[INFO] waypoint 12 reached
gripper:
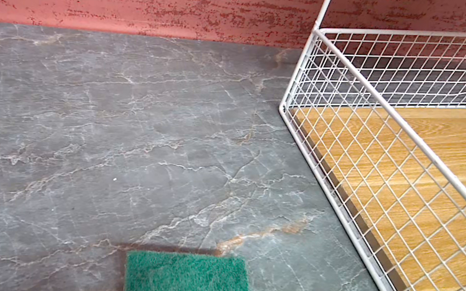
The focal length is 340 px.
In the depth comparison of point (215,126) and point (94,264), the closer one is point (94,264).
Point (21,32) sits 34.1 cm from the camera.
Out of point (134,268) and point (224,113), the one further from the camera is point (224,113).
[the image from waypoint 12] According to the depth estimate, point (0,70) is 29.3 cm from the camera.
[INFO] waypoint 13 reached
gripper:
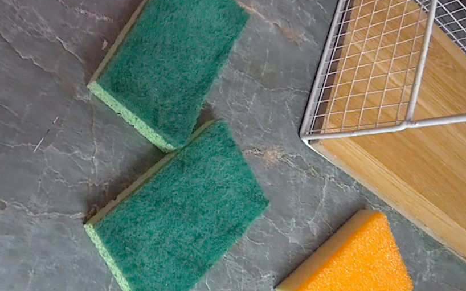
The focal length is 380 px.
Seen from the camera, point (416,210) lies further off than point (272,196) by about 8.6 cm.
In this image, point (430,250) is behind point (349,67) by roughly 7.9 cm.
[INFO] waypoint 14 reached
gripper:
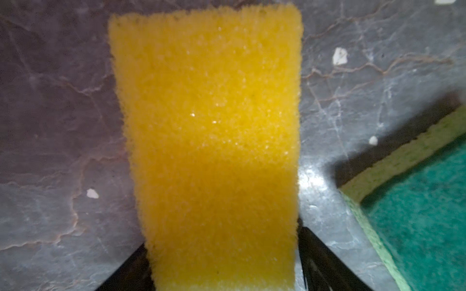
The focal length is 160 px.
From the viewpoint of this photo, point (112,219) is 9.5 cm away.
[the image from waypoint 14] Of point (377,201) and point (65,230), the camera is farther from point (65,230).
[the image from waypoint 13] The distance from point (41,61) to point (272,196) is 20.1 cm.
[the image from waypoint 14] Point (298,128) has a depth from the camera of 8.3 cm.
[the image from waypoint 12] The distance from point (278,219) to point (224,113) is 11.3 cm.
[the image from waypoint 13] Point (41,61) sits 21.3 cm from the camera.
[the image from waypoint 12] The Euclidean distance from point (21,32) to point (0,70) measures 7.0 cm.
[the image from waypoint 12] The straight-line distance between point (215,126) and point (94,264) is 16.1 cm.
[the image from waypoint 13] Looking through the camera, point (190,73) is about 26.1 cm away.
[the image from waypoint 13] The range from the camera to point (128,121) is 24.8 cm.
